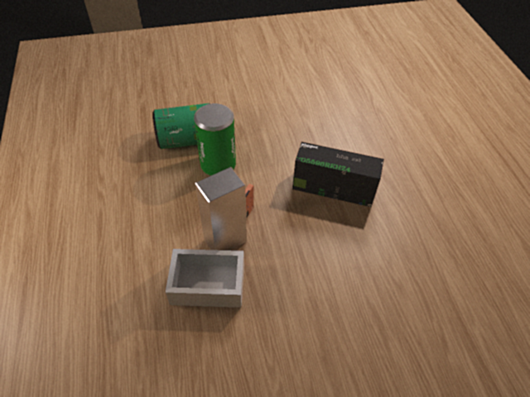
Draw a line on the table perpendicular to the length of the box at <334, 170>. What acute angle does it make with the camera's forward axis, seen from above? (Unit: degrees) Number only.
16
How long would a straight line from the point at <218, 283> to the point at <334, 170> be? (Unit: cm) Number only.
26.0
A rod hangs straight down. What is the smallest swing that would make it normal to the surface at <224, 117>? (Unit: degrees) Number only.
0
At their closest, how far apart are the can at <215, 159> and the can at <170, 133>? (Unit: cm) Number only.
0.6
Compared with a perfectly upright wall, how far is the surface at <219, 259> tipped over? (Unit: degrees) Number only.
1
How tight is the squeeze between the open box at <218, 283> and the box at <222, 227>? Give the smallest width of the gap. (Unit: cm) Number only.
1.1
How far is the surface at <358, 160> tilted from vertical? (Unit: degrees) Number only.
90
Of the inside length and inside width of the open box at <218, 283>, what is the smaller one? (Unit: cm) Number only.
5.6
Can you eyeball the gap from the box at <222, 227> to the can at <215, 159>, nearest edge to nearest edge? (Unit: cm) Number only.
10.7
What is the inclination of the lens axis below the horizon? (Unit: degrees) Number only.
52
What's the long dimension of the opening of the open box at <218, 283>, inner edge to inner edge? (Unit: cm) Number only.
9.0
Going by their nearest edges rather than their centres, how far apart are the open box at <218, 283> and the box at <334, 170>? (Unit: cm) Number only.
17.5
